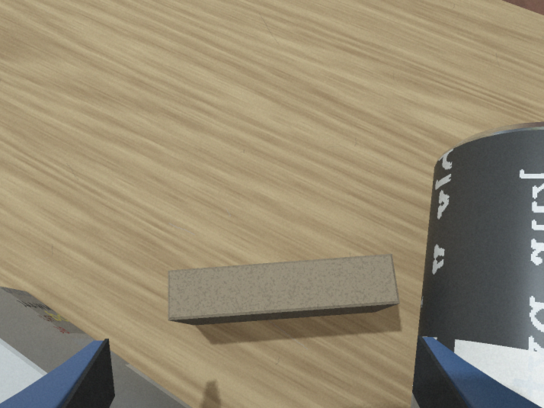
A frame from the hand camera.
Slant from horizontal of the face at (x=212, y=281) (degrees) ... 0
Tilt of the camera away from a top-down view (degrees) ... 18
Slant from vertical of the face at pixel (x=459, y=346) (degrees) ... 33
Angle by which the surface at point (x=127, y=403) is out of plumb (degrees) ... 0
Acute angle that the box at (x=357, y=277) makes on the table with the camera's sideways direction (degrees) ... 4
